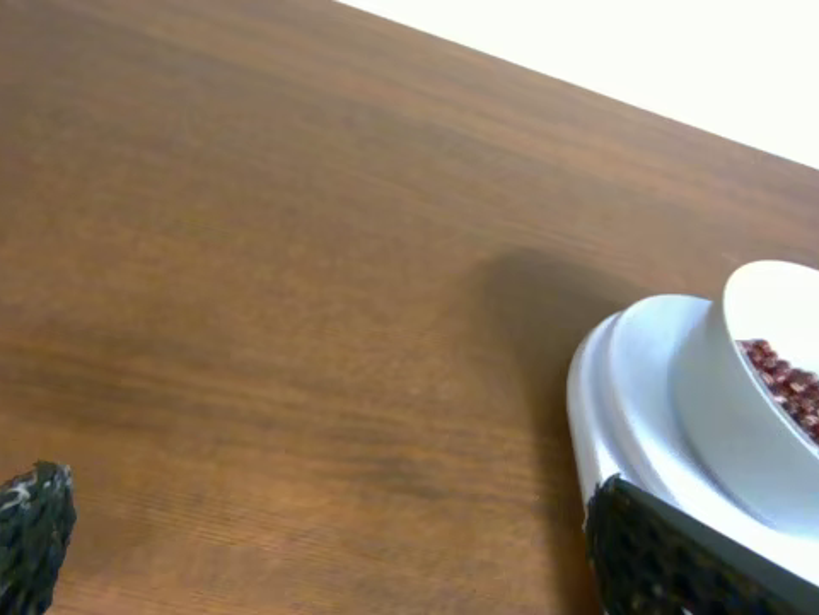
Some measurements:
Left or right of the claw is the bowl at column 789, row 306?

right

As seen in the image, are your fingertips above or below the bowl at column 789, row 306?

below

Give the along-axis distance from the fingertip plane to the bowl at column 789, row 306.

0.158 metres

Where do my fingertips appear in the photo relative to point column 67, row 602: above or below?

above

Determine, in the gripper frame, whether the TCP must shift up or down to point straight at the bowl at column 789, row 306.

down

